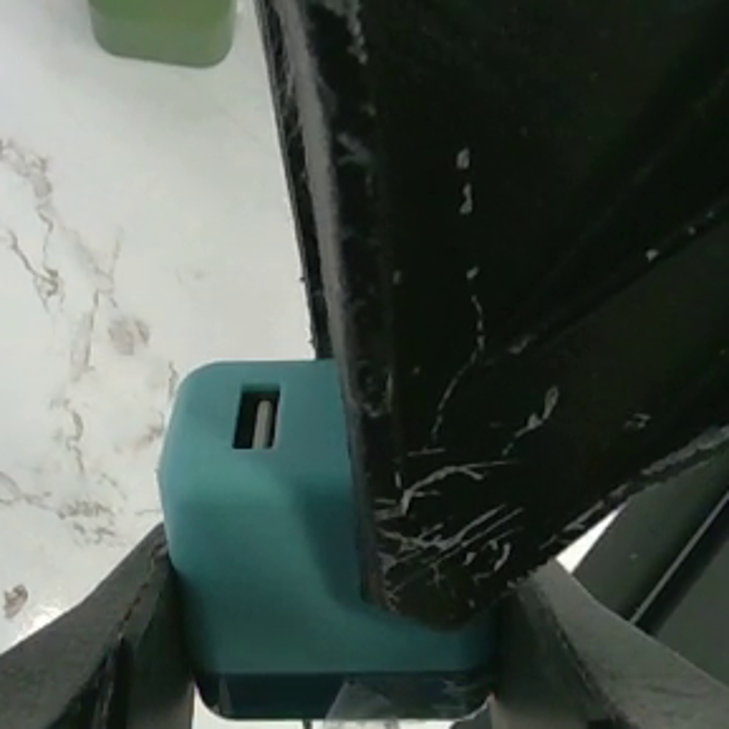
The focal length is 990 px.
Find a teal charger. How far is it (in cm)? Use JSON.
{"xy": [258, 493], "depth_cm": 11.0}
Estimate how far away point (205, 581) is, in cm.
11.7
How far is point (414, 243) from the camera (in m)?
0.070
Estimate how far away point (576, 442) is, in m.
0.086
